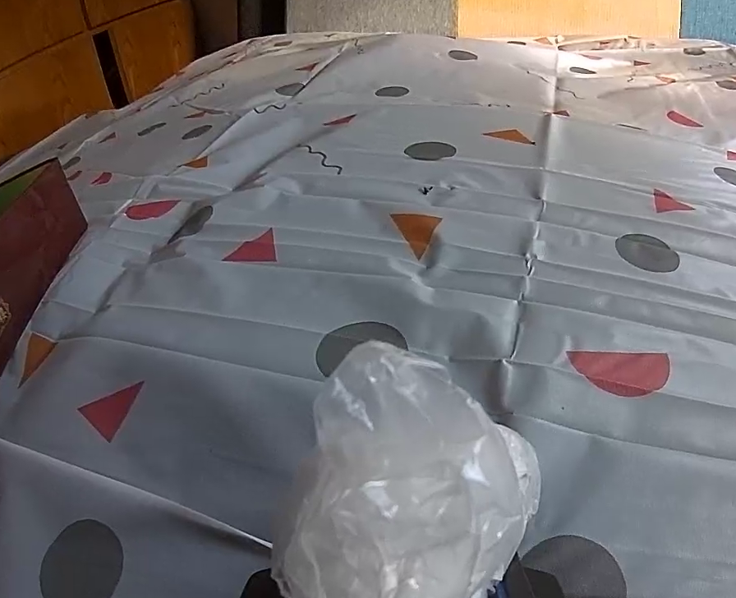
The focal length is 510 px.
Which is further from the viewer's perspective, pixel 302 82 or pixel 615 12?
pixel 615 12

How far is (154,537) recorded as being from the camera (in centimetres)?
12.3

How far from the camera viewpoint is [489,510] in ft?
0.27

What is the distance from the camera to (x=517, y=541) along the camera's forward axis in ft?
0.28

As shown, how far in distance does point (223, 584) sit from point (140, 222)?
0.778 ft

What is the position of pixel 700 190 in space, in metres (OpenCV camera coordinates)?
(0.193, -0.075, 0.250)

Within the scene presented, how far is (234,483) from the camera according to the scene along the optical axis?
135mm

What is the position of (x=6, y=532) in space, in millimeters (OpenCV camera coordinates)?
(-125, 71, 126)

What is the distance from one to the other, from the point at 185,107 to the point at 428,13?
543 millimetres

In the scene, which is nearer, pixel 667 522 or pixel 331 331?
pixel 667 522

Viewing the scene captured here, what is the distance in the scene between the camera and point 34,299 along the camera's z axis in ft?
0.76

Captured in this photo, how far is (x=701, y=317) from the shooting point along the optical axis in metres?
0.17

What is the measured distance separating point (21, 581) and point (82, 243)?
0.22 m

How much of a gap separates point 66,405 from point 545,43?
80.5 centimetres

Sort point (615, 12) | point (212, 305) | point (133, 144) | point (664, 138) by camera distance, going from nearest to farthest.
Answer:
point (212, 305), point (664, 138), point (133, 144), point (615, 12)

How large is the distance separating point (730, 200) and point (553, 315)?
6.82 inches

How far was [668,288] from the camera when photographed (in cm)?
18.3

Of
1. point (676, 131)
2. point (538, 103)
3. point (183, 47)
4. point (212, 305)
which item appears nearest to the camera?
point (212, 305)

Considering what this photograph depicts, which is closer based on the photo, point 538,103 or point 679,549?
point 679,549

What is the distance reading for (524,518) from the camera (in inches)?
3.47

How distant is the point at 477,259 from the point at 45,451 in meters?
0.19

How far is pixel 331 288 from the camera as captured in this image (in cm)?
20.2

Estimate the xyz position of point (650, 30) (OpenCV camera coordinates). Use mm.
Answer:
(445, -474, 660)
